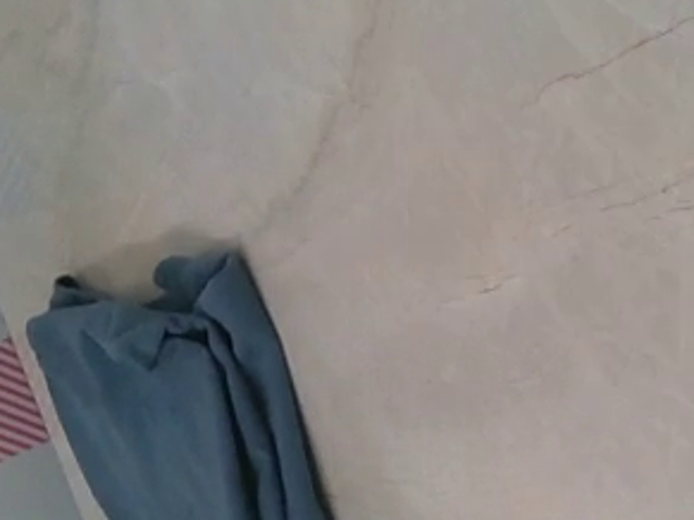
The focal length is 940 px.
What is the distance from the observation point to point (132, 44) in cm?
38.5

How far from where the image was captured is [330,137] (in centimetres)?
30.0

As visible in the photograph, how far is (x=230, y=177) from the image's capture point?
1.177ft

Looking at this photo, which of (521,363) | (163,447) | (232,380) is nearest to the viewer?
(521,363)

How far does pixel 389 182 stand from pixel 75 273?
29.7 cm

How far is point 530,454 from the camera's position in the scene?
0.883 ft

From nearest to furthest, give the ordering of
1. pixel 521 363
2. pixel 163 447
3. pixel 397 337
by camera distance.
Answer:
1. pixel 521 363
2. pixel 397 337
3. pixel 163 447

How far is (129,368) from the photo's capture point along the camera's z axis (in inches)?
16.63

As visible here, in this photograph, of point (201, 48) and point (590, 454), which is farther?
point (201, 48)

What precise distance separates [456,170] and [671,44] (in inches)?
3.03

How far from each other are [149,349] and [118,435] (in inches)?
2.88

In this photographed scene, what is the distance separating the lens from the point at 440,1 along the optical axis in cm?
24.4

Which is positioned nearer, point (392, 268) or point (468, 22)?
point (468, 22)

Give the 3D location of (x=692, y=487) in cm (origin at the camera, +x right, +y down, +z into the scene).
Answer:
(8.6, 5.7, 22.3)

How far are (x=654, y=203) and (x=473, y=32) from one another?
0.07m

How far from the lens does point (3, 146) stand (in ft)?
1.82

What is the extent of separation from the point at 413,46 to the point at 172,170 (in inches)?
6.52

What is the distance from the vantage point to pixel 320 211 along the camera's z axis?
317mm

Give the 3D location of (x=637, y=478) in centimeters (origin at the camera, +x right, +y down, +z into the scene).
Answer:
(7.7, 5.7, 23.8)

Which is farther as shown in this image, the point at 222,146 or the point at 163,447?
the point at 163,447

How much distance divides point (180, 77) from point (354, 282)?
11.0 cm

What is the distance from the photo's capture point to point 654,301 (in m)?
0.22

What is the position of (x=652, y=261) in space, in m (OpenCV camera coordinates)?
(0.071, 0.000, 0.215)
